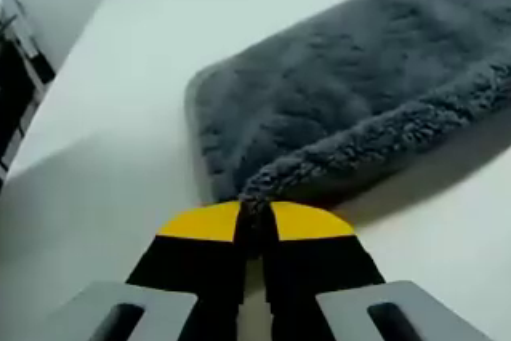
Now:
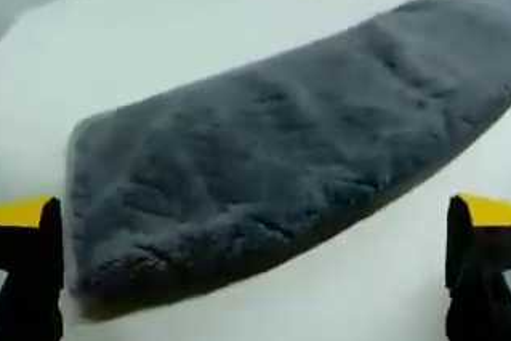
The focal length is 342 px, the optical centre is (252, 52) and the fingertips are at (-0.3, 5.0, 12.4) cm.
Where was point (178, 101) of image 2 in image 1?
[307, 33]
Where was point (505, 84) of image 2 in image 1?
out of view
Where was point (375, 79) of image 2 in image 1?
out of view
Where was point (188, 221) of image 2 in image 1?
[349, 129]
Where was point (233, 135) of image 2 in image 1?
[379, 55]
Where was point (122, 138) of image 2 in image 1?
[252, 80]
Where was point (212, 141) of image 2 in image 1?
[360, 65]
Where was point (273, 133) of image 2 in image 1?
[425, 44]
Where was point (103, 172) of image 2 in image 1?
[237, 117]
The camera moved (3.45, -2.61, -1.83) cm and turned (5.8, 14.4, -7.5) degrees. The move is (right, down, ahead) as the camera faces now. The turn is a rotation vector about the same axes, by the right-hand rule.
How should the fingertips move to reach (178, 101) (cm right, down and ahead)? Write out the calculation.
Match in image 1: (307, 33)
Lens distortion: too large to triangulate
Depth by eye ≈ 25.8 cm
Right of the camera = (x − centre x) × depth / focal length = (178 − 252) × 25.8 / 342 = -5.6 cm
Down from the camera = (y − centre y) × depth / focal length = (101 − 52) × 25.8 / 342 = 3.7 cm
Offset = (right, down, depth) − fingertips = (-5.6, 3.7, 25.8) − (-0.3, 5.0, 12.4) = (-5.3, -1.3, 13.4) cm
Would closing now pinch that exact spot? no
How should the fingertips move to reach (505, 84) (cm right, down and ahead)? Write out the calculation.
Match in image 1: out of view, so can't triangulate
Depth by eye ≈ 19.8 cm
Right of the camera ≈ 18.5 cm
Down from the camera ≈ 2.3 cm
Offset = (right, down, depth) − fingertips = (18.5, 2.3, 19.8) − (-0.3, 5.0, 12.4) = (18.8, -2.7, 7.4) cm
Would closing now pinch that exact spot? no
